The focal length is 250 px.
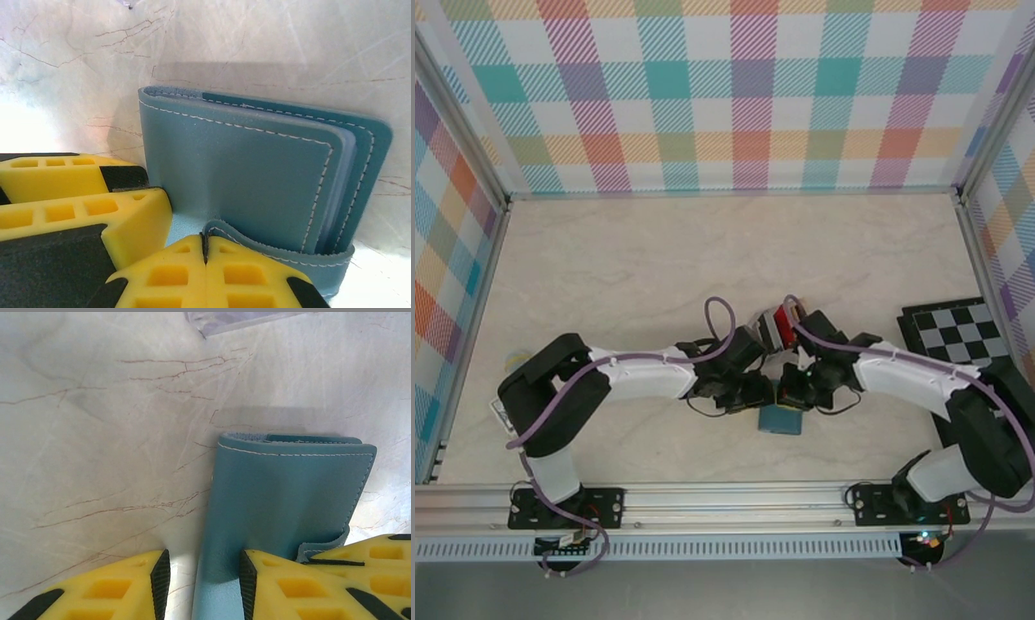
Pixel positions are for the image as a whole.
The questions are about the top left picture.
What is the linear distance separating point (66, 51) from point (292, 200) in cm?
11.9

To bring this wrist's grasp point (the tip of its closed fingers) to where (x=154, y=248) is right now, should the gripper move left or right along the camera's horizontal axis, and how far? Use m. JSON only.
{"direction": "left", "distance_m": 0.019}

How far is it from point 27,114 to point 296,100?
0.549 ft

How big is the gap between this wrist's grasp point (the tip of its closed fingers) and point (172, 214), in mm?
24

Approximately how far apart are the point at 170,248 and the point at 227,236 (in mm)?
22

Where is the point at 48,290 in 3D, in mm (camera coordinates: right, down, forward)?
(-39, 35, 64)

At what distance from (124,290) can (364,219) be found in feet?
0.252

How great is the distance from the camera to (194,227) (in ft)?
0.342

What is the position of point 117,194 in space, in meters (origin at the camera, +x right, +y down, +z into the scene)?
(-0.031, 0.015, 0.092)

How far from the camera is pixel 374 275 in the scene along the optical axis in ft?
0.296

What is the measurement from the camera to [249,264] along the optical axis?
0.070m

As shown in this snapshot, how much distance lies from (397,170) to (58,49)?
0.482 ft

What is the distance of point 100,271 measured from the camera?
7.0cm

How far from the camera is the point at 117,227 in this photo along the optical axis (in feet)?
0.236

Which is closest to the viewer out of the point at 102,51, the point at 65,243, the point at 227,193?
the point at 65,243

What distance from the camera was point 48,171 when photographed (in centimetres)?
10.6

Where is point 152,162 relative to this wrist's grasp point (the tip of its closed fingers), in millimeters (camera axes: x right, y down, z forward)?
(-22, -32, 12)

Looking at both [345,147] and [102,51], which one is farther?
[102,51]

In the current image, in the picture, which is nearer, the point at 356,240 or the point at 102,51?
the point at 356,240

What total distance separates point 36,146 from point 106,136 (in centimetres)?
8.1

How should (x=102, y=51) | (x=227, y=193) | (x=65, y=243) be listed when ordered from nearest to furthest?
1. (x=65, y=243)
2. (x=227, y=193)
3. (x=102, y=51)

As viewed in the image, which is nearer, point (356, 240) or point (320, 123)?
point (320, 123)

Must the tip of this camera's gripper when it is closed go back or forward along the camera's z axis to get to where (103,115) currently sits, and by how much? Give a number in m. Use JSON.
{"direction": "forward", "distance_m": 0.033}

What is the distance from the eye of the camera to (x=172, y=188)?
102 mm

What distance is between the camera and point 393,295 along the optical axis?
90 millimetres

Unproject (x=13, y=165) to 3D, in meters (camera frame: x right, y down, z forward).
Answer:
(-0.081, 0.005, 0.107)

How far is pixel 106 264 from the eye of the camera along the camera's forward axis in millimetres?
71
